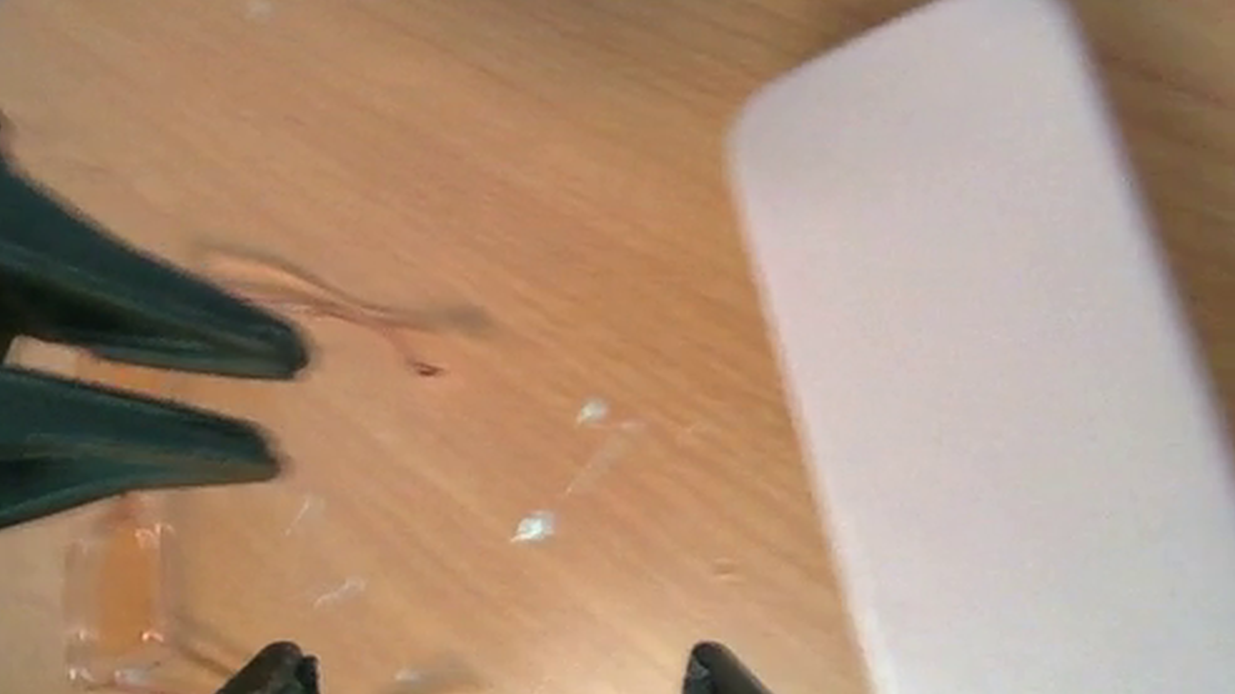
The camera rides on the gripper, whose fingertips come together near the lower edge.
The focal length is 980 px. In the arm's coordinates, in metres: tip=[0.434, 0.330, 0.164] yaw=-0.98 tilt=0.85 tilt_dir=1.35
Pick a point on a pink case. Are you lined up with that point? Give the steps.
Pink case: at (1050, 547)
Where the gripper would land if it went straight down: (884, 554)
Error right in the image ≈ 0.029 m
Error up in the image ≈ 0.004 m
Image right, in the arm's axes = (cos(yaw), sin(yaw)) = (cos(-0.98), sin(-0.98)) = (0.557, -0.830)
Image up, in the arm's axes = (-sin(yaw), cos(yaw)) = (0.830, 0.557)
Move = error right × image right + error up × image up = 0.029 × (0.557, -0.830) + 0.004 × (0.830, 0.557) = (0.019, -0.022) m
Target = tip + move = (0.434, 0.330) + (0.019, -0.022) = (0.453, 0.308) m
Length of the move = √(0.019² + (-0.022)²) = 0.029 m
Lined up (within 0.02 m)? 0.029 ≥ 0.02, so no
